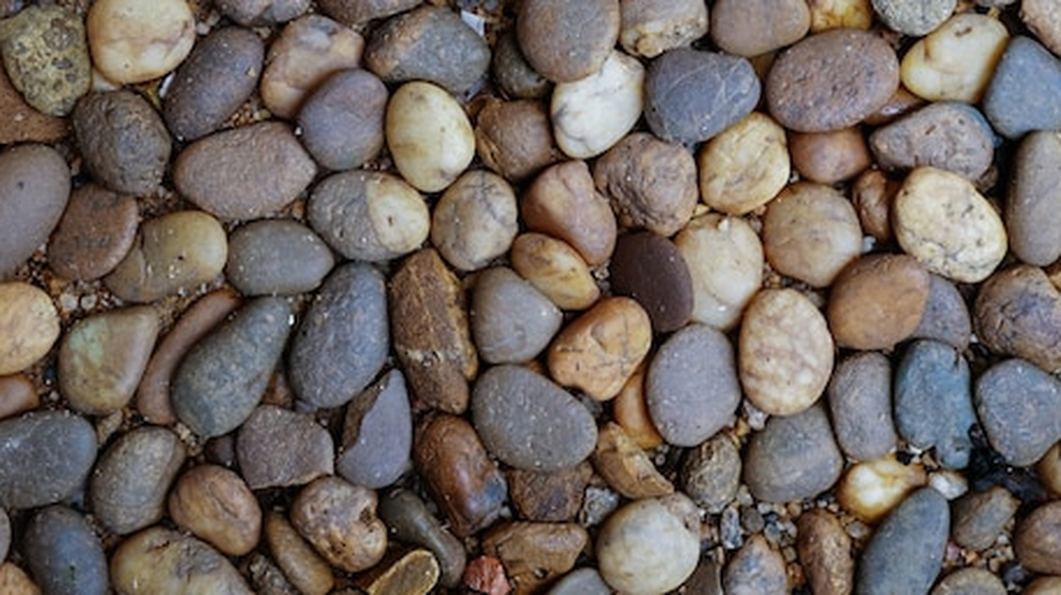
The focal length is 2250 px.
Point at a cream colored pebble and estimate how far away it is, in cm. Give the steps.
Location: (955, 59)
Endpoints: (909, 89), (1004, 26)
Size in pixels = sqrt((1004 - 909)^2 + (89 - 26)^2) = 114 px
Real size: about 2.9 cm
Distance from the camera = focal length * real size / size in pixels = 2250 * 2.9 / 114 = 57.2 cm
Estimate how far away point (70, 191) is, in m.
0.57
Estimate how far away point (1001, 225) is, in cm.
57.6
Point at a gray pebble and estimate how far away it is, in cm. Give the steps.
Location: (232, 366)
Endpoints: (188, 427), (283, 299)
Size in pixels = sqrt((283 - 188)^2 + (427 - 299)^2) = 159 px
Real size: about 4.0 cm
Distance from the camera = focal length * real size / size in pixels = 2250 * 4.0 / 159 = 56.6 cm
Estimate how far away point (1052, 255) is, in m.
0.57
